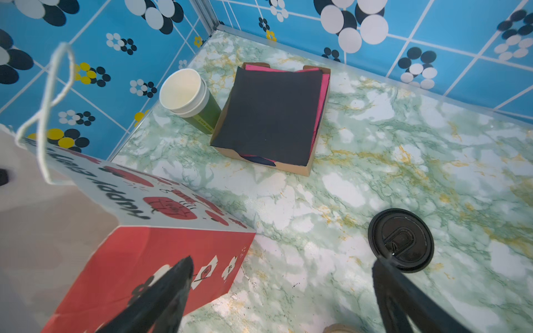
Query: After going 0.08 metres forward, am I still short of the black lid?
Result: yes
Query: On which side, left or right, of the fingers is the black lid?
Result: right
